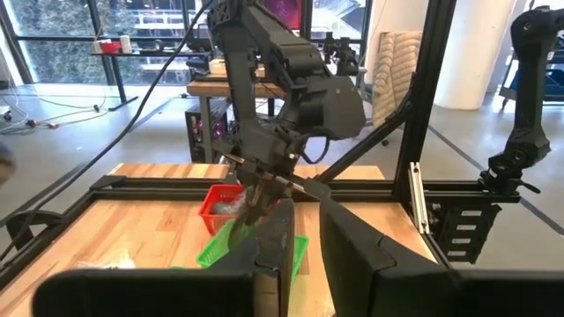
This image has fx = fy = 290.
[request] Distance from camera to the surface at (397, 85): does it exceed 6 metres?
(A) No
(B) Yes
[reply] A
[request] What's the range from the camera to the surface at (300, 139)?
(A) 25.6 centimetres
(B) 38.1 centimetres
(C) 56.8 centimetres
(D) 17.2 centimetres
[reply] B
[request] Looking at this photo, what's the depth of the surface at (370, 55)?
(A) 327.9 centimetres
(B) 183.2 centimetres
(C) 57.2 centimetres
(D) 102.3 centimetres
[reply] A
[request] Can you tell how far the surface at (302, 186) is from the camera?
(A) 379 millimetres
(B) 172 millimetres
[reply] A
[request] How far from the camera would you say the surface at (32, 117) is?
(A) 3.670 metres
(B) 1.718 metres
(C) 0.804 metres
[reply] A
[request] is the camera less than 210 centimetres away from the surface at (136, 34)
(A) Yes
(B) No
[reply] B
